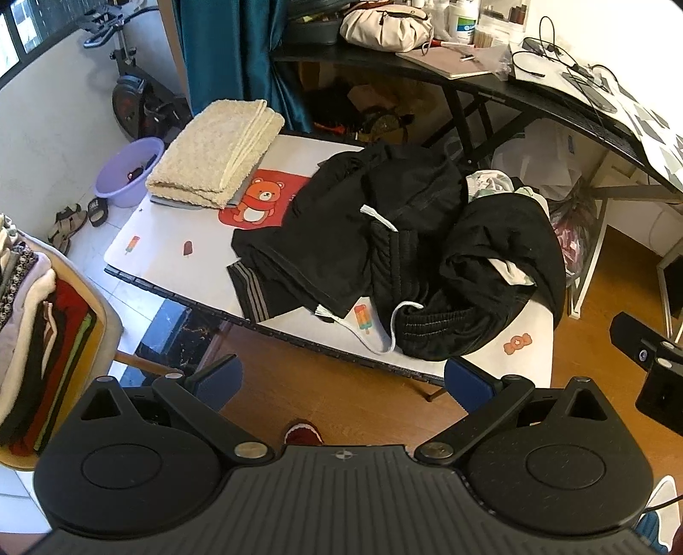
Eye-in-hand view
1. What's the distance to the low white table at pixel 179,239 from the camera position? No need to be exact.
606 mm
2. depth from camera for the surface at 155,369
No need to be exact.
794 mm
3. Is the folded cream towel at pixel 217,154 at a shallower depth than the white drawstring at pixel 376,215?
no
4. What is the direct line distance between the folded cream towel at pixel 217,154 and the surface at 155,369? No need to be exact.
641 mm
